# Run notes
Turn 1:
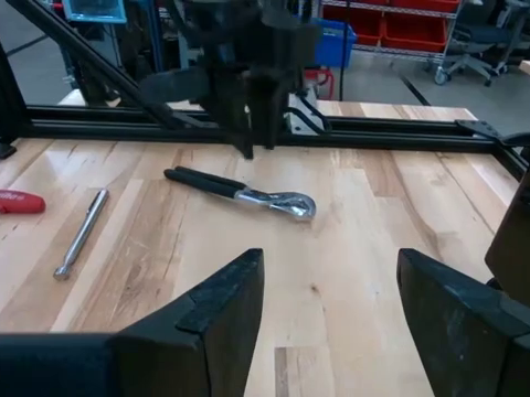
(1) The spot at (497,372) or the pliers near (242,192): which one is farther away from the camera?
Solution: The pliers near (242,192).
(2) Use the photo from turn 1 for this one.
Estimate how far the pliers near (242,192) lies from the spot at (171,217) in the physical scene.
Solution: ~0.084 metres.
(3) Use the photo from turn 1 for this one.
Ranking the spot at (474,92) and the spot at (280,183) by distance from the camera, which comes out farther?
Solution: The spot at (474,92).
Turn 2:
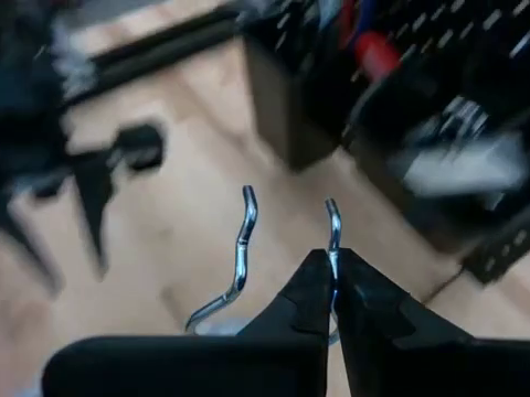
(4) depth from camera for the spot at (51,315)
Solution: ~0.370 metres.
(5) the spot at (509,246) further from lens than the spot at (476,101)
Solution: Yes.
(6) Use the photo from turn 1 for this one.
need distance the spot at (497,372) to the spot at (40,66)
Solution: ~3.652 metres.
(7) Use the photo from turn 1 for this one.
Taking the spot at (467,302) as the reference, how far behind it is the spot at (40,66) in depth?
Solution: ~2.957 metres.
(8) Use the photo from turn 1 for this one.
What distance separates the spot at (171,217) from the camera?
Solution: ~0.410 metres.
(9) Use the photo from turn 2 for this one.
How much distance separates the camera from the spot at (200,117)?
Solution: ~0.515 metres.
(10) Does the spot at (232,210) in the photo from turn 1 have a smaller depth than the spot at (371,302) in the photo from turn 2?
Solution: No.
